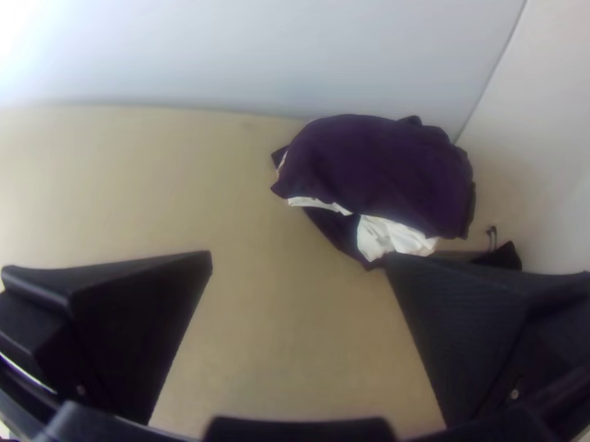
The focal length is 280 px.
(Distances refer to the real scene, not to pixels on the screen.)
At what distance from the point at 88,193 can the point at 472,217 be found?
0.60 meters

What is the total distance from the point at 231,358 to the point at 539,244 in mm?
1695

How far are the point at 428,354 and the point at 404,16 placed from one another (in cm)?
65.4

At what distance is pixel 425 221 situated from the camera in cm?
32.1

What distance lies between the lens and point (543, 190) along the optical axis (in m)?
0.92

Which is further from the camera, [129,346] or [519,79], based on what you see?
[519,79]

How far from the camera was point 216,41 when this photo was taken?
52.1 cm

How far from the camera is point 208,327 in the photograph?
32.7 centimetres

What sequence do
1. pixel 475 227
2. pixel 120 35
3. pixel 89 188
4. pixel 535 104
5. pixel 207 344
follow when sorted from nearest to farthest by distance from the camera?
1. pixel 207 344
2. pixel 89 188
3. pixel 120 35
4. pixel 535 104
5. pixel 475 227

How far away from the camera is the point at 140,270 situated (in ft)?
0.21

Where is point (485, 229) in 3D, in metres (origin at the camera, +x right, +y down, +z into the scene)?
(0.942, 0.070, 1.170)

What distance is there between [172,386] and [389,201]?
35.1cm

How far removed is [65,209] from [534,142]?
1339 mm

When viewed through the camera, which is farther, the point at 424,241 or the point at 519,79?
the point at 519,79

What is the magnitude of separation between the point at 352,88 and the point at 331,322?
0.54m

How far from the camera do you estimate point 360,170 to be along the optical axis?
331 millimetres

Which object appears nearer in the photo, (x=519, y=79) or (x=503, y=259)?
(x=519, y=79)

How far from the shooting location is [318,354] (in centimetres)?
32.9

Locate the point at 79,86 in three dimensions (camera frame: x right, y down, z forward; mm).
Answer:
(-643, -370, 576)

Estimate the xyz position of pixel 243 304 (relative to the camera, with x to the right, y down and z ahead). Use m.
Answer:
(-0.066, 0.109, 0.353)

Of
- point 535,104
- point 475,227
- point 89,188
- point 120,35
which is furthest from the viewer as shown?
point 475,227

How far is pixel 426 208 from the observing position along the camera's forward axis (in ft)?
1.03

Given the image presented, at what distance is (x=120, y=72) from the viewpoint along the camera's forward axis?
0.56m
